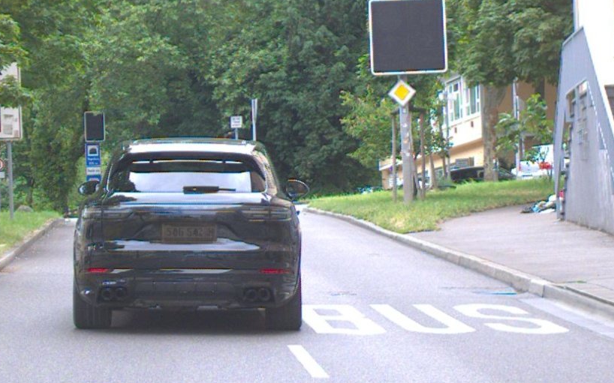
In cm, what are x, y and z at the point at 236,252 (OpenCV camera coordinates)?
(-58, 50, 2113)

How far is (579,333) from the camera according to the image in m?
23.1

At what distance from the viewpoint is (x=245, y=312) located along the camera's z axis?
2140 cm

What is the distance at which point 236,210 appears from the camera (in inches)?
828

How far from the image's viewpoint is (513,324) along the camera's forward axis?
24073 millimetres

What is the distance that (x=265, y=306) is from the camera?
21.2 metres

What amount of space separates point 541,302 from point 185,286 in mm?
7515

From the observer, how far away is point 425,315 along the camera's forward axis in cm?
2515

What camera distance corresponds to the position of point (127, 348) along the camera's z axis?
2077 centimetres

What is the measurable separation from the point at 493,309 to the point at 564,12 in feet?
86.0

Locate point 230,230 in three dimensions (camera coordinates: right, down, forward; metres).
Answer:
(-0.62, 0.32, 20.94)

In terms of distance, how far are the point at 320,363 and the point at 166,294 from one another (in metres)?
2.19

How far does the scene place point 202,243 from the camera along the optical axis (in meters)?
21.1

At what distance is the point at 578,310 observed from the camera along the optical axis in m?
26.2

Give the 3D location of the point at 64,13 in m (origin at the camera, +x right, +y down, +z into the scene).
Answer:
(-4.46, -3.26, 47.26)
